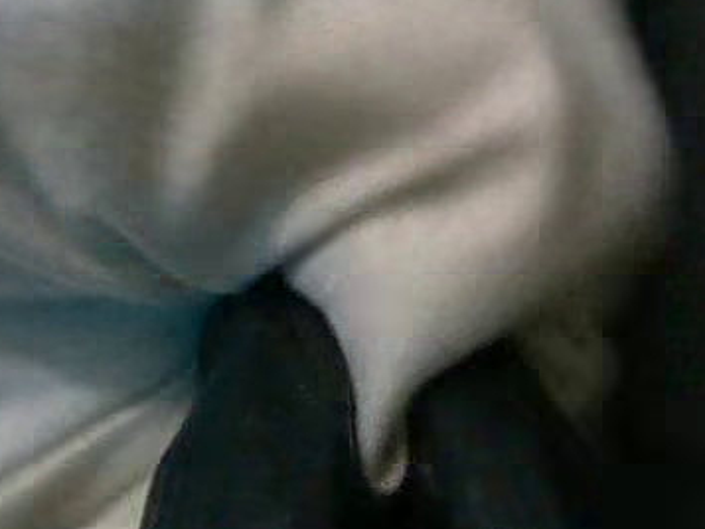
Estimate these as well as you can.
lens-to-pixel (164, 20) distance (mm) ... 63
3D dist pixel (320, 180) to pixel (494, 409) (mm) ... 23
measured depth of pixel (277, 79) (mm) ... 65
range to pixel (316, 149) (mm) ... 67
